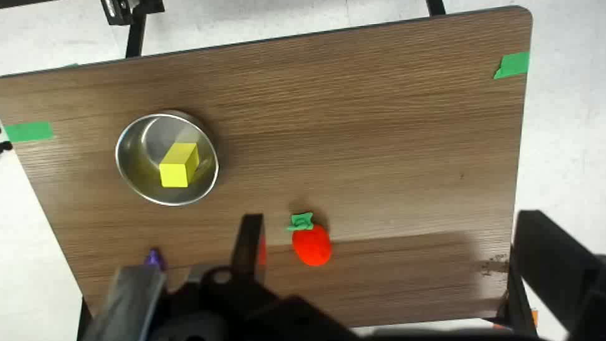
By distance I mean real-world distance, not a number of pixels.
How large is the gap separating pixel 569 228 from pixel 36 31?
1669 millimetres

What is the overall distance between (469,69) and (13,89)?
53.8cm

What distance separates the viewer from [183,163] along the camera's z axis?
53.6cm

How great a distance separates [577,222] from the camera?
4.782 ft

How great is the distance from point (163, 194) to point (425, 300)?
412mm

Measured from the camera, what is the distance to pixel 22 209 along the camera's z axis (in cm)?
148.7

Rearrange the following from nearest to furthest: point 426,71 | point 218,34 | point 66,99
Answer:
point 426,71 → point 66,99 → point 218,34

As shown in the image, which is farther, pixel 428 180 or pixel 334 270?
pixel 334 270

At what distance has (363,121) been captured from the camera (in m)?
0.558

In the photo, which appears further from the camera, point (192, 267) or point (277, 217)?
point (192, 267)

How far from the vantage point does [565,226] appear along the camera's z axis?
1466mm

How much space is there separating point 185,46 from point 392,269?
2.831ft

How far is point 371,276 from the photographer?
670 mm

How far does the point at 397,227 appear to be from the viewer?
629mm

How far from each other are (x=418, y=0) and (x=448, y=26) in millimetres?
721

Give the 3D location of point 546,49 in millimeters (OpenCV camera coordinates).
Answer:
(642, -319, 1211)

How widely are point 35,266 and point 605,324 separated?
71.73 inches

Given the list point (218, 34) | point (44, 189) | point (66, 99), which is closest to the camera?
point (66, 99)

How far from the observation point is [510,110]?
1.786 ft

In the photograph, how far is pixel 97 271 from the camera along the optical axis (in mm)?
688

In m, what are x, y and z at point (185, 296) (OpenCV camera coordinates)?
(-0.029, 0.031, 0.114)

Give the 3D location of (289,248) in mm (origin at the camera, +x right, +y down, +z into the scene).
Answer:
(-20, 111, 652)

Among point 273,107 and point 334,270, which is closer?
point 273,107
